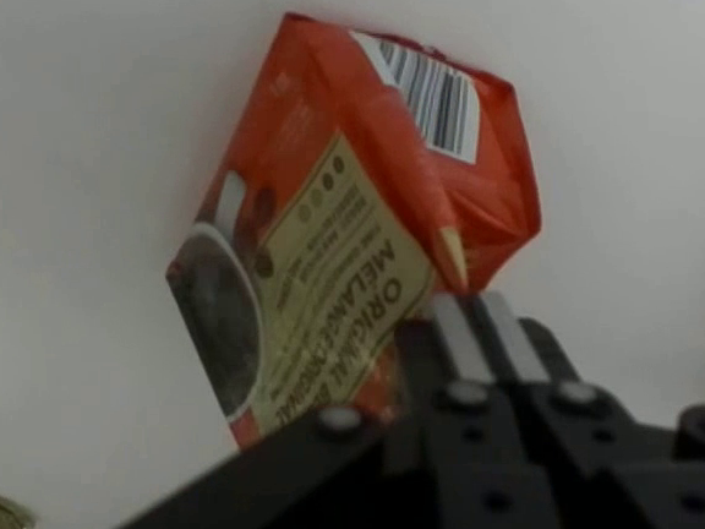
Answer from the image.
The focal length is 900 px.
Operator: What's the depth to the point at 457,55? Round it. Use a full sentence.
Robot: In this image, the depth of the point at 457,55 is roughly 26 cm.
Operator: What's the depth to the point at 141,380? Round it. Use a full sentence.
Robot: In this image, the depth of the point at 141,380 is roughly 35 cm.
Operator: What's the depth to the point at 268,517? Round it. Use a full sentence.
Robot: In this image, the depth of the point at 268,517 is roughly 10 cm.
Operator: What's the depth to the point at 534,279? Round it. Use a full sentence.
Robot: In this image, the depth of the point at 534,279 is roughly 32 cm.
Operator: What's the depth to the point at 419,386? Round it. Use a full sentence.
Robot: In this image, the depth of the point at 419,386 is roughly 14 cm.
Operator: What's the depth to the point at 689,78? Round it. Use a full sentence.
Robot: In this image, the depth of the point at 689,78 is roughly 26 cm.
